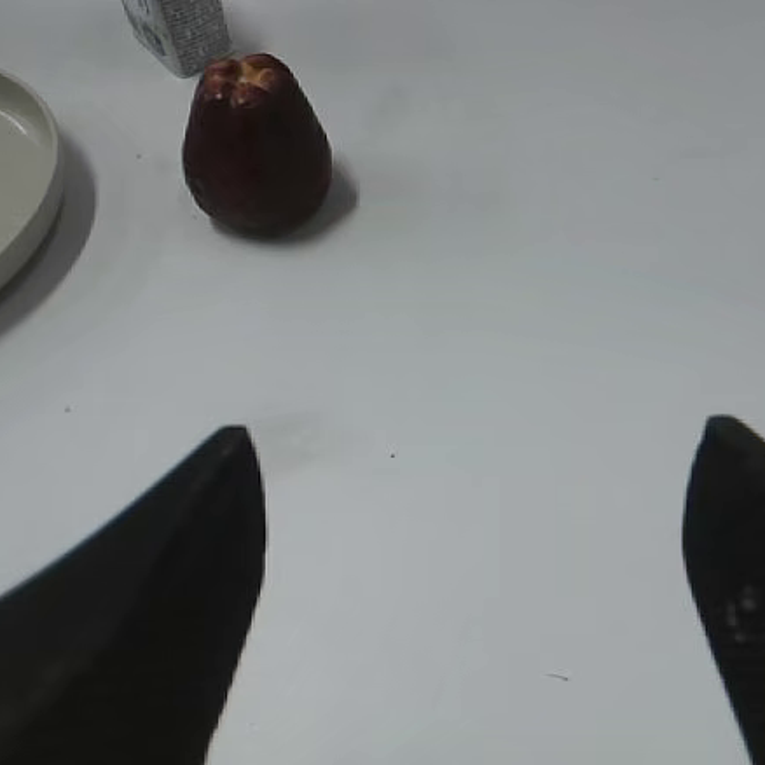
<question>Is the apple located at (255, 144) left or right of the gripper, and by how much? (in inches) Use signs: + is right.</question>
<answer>-4.0</answer>
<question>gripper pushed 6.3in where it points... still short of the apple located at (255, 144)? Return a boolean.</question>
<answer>True</answer>
